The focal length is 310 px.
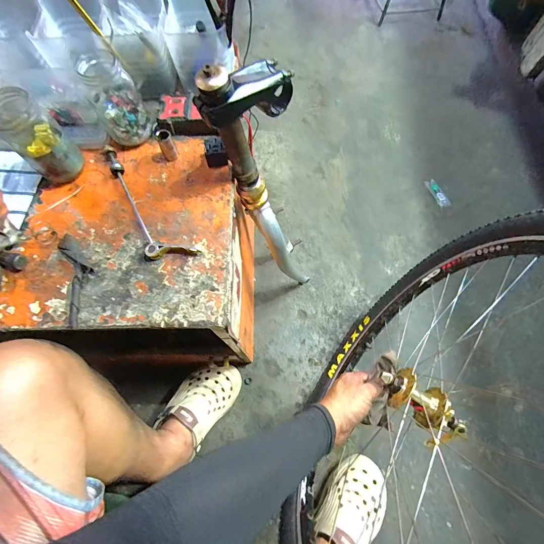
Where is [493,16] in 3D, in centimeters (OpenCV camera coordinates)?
(87.4, -100.8, 123.8)

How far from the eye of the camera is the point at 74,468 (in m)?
0.35

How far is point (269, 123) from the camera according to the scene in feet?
3.59

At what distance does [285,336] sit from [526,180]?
0.90 m

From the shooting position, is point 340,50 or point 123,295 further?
point 340,50

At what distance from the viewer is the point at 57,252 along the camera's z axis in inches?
15.70

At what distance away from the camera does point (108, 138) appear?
1.511ft

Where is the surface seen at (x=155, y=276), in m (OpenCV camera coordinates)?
(-0.143, 0.006, 0.387)

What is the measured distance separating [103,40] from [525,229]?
643mm

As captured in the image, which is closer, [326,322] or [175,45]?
[175,45]

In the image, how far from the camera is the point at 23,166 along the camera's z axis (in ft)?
1.49

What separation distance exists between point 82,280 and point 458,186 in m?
1.06

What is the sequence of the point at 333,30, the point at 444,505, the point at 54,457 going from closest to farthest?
the point at 54,457 < the point at 444,505 < the point at 333,30

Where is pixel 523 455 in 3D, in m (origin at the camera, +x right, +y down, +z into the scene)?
(0.576, 0.421, 0.717)

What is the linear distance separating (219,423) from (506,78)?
1.49m

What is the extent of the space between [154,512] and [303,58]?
144.1 centimetres

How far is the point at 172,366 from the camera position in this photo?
80.8cm

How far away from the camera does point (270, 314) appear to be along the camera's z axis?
2.793ft

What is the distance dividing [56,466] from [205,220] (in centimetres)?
31.4

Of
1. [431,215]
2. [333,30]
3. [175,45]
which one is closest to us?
[175,45]

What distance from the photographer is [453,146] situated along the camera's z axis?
1.04 m

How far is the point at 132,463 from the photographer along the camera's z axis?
1.592 ft
